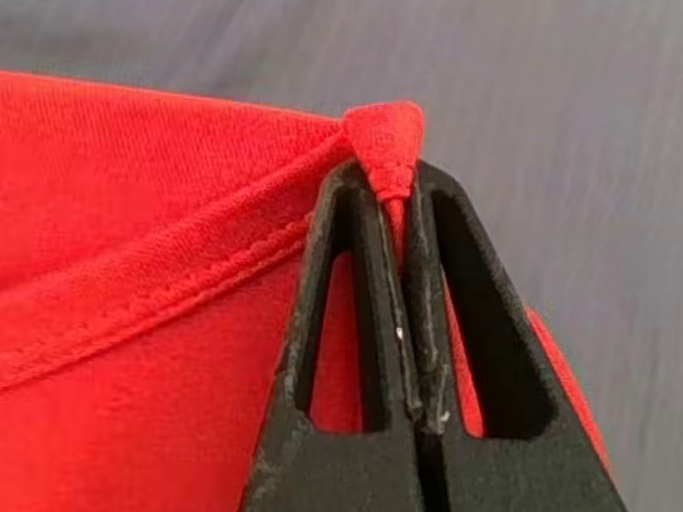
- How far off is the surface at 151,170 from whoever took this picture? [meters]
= 0.17
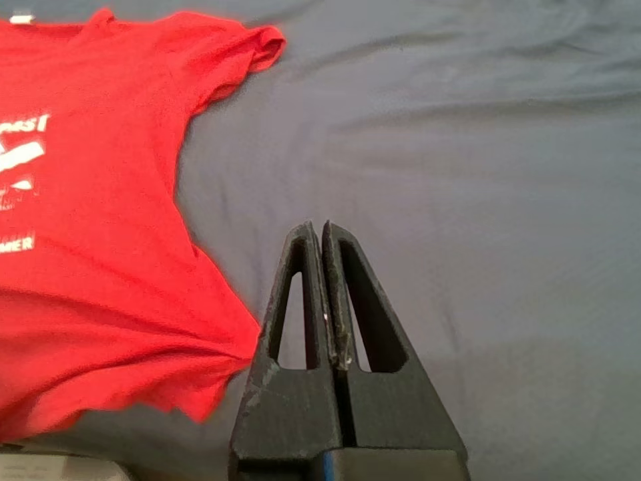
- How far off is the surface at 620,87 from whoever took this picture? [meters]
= 0.54
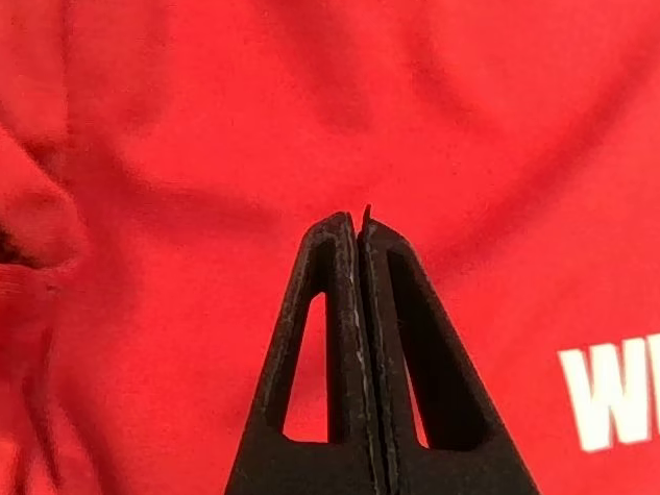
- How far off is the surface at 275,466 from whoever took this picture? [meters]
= 0.08
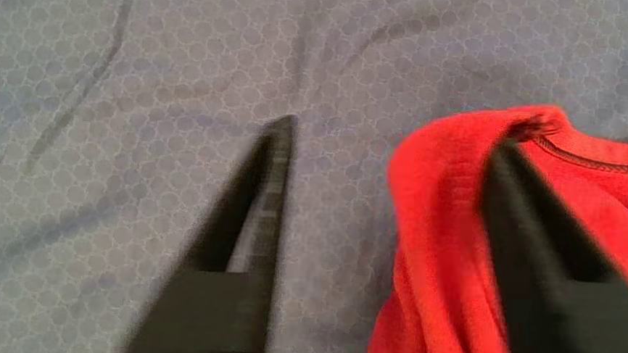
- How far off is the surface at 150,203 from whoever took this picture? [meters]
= 0.18
